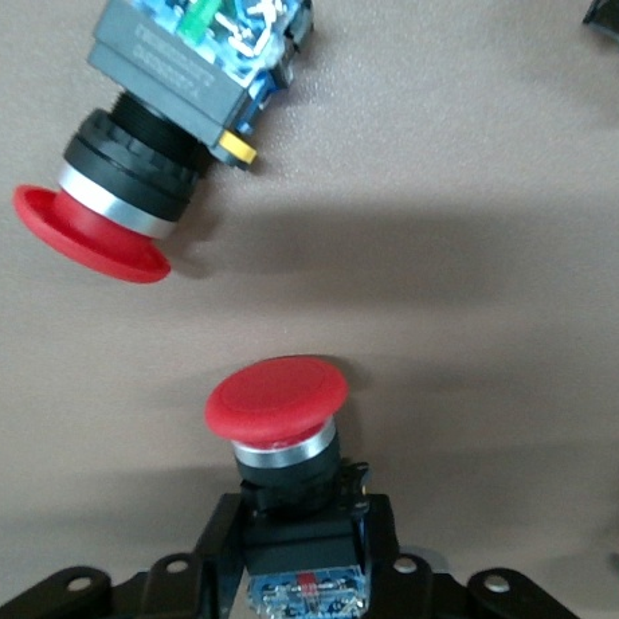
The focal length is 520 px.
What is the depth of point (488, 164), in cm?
14.2
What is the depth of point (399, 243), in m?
0.149
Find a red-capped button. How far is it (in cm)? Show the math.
Position in the image: (275, 403)
Edges: (206, 411), (346, 393)
Size in pixels = sqrt((346 - 206)^2 + (411 - 393)^2) = 141 px
Real size ≈ 3.8 cm
Distance = focal length * real size / size in pixels = 520 * 3.8 / 141 = 14.0 cm
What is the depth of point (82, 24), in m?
0.133
